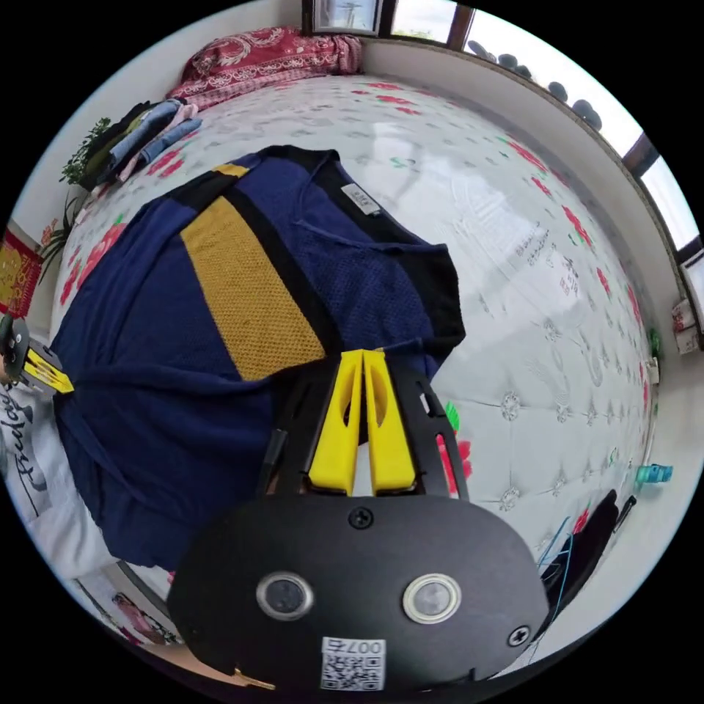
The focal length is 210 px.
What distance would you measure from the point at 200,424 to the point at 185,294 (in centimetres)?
13.1

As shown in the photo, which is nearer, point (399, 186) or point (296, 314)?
point (296, 314)

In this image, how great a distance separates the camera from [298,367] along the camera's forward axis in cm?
15.8

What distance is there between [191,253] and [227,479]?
9.25 inches

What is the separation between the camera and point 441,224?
20.6 centimetres

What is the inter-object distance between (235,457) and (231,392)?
52 mm

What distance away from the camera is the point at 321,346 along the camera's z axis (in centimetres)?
16.3

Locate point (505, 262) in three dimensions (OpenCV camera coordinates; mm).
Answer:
(195, -127, 206)

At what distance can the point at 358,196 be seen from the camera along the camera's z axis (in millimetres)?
198

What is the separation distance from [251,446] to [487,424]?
8.18 inches

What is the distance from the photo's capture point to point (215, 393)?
0.14m

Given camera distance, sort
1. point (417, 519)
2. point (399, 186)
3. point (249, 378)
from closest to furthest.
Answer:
point (417, 519), point (249, 378), point (399, 186)

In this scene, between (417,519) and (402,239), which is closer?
(417,519)

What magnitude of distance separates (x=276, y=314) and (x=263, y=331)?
0.061 ft

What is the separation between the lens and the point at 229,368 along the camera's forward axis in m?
0.15

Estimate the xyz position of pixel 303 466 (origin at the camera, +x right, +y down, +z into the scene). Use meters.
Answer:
(-0.017, 0.035, 0.063)

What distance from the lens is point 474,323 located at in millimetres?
185

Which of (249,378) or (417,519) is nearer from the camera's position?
(417,519)

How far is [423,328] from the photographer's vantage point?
17.1 cm

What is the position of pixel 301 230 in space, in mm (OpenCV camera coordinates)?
(-53, -133, 182)

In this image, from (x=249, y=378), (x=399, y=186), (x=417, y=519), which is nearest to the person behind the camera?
(x=417, y=519)

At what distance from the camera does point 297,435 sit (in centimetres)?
7.3

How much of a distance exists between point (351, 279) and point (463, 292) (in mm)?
117
